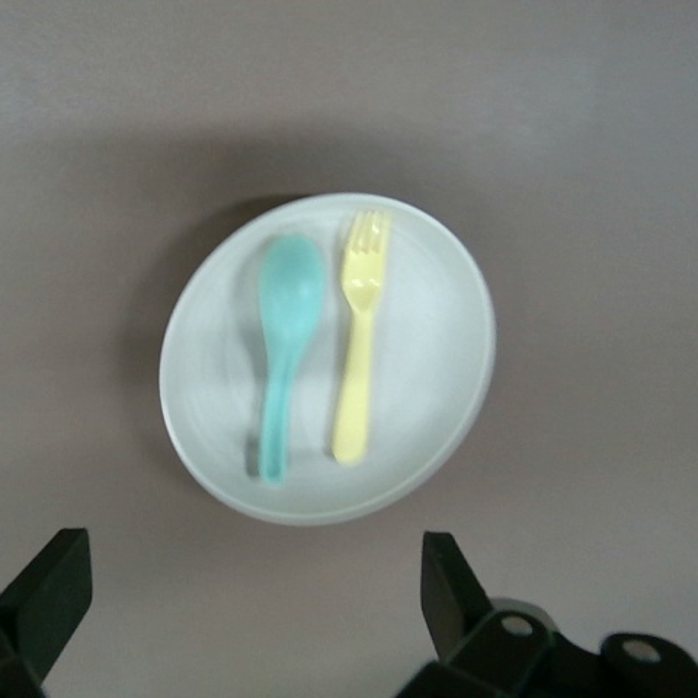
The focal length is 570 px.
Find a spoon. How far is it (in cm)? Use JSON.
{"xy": [294, 268], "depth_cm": 30.1}
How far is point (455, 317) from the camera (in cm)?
34.7
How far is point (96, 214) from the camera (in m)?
0.28
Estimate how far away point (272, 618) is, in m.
0.40
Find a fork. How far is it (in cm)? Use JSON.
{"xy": [365, 247], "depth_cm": 31.7}
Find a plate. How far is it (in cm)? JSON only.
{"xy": [436, 327], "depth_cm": 35.0}
